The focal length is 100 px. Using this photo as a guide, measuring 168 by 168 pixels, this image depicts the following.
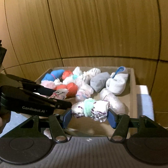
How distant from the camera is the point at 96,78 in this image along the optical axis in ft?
0.847

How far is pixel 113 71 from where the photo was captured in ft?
0.879

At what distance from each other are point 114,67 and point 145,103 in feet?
0.443

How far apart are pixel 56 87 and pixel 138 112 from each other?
0.221 meters

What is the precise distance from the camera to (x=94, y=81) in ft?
0.831

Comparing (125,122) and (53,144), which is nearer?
(53,144)

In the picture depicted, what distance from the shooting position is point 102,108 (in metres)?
0.116

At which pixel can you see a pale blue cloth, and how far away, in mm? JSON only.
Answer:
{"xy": [144, 102], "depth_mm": 199}

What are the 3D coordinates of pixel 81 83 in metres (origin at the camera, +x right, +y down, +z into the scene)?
(-0.006, -0.001, 0.250)

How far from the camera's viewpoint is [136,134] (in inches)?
2.01

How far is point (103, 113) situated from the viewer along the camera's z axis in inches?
4.49

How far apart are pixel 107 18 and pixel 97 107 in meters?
0.211

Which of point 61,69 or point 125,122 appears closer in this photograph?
point 125,122

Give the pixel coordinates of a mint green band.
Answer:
(91, 108)

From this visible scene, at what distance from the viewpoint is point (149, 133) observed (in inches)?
1.90

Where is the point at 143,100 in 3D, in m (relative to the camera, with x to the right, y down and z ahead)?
(0.151, 0.043, 0.204)

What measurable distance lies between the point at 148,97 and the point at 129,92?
57mm

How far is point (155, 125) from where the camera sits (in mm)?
58
